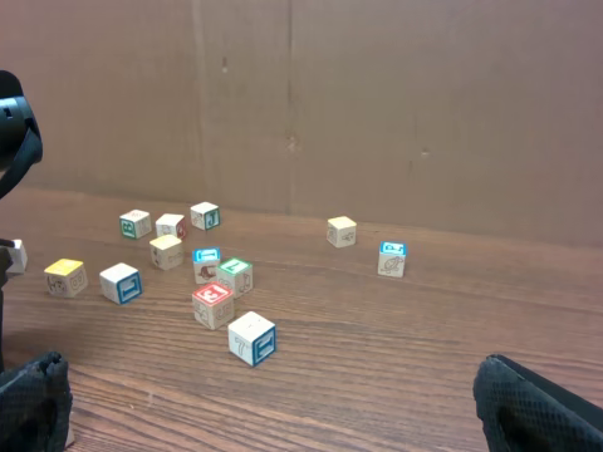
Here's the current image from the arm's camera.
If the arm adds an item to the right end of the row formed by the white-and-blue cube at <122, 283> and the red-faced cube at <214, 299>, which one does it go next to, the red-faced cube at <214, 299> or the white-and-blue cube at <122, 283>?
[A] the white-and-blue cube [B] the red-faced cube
[B] the red-faced cube
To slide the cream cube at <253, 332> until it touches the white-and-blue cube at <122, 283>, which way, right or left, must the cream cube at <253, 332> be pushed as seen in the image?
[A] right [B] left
[B] left
